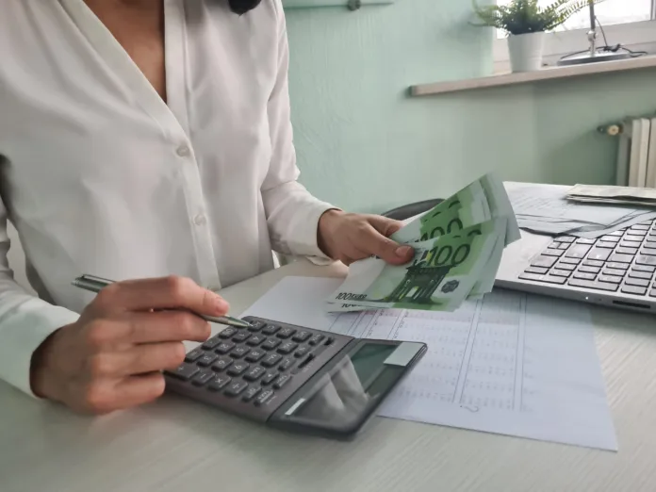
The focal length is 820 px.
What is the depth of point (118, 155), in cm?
78.5
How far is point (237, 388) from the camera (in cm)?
59.6
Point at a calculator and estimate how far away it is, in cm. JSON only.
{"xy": [294, 375], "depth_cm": 60.4}
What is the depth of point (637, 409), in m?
0.55
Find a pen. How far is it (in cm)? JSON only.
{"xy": [103, 282], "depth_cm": 61.8}
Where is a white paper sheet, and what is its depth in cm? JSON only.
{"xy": [478, 362], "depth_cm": 62.5}
